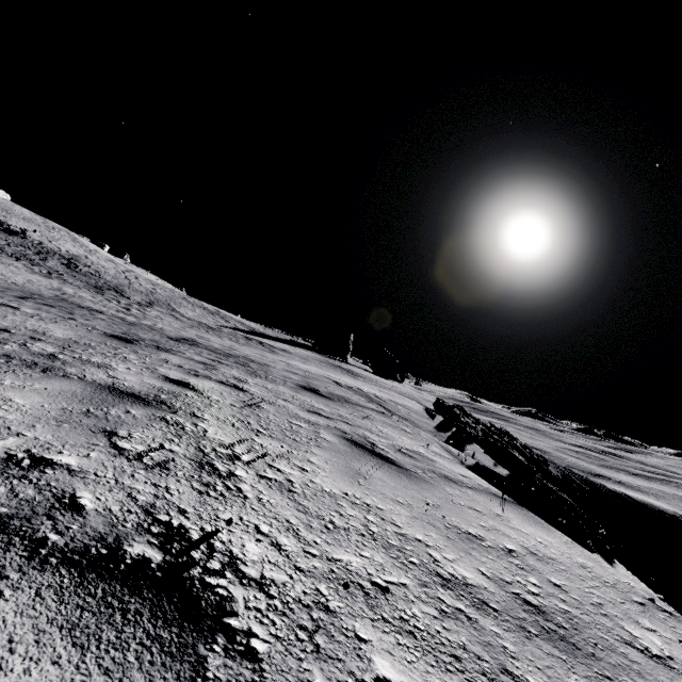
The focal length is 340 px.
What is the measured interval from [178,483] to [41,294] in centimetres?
1756

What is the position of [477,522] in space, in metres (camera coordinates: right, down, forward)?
(1.13, 1.50, 2.82)

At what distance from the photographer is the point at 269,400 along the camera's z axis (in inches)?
191

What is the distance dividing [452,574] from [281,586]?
1.10 meters

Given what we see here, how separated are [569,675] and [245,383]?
16.9ft

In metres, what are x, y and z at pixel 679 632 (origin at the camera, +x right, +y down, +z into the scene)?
(2.10, 1.81, 2.12)

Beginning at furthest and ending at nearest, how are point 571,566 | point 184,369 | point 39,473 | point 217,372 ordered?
1. point 217,372
2. point 184,369
3. point 571,566
4. point 39,473

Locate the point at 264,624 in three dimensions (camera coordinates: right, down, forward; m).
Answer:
(-0.23, 0.86, 1.03)

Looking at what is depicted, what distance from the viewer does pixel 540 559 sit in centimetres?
250

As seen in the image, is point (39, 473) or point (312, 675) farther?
point (39, 473)

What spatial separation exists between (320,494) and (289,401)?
326cm

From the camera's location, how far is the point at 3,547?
3.11ft

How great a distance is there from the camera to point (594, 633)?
5.83 ft

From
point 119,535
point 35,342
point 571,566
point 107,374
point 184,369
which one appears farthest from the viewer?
point 184,369

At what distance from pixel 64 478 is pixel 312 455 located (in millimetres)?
1970

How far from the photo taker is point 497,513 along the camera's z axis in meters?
3.26

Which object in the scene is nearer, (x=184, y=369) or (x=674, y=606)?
(x=184, y=369)

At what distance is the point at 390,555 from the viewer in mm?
1787

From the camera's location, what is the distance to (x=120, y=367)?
3945mm

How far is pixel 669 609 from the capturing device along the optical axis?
242 cm

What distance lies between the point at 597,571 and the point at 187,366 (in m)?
5.63

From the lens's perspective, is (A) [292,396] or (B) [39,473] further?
(A) [292,396]

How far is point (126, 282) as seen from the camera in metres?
39.4
